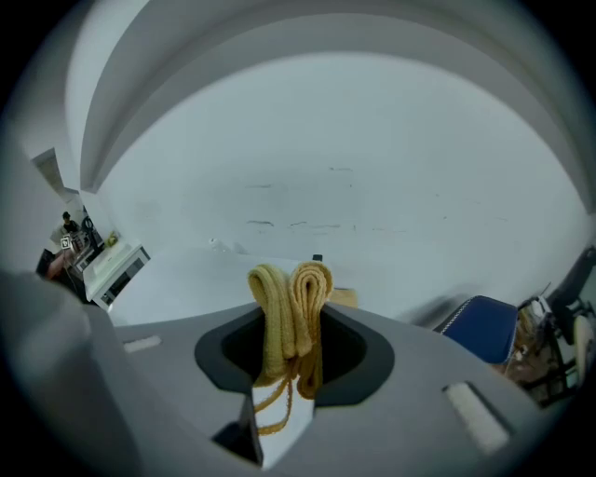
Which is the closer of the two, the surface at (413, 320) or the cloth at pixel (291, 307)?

the cloth at pixel (291, 307)

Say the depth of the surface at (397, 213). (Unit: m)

0.267 m

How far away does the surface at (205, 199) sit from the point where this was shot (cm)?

36.1 cm

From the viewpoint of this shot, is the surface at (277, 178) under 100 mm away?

no

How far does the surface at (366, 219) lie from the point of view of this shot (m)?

0.292 m

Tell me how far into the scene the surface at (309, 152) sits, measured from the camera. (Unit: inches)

9.6 in

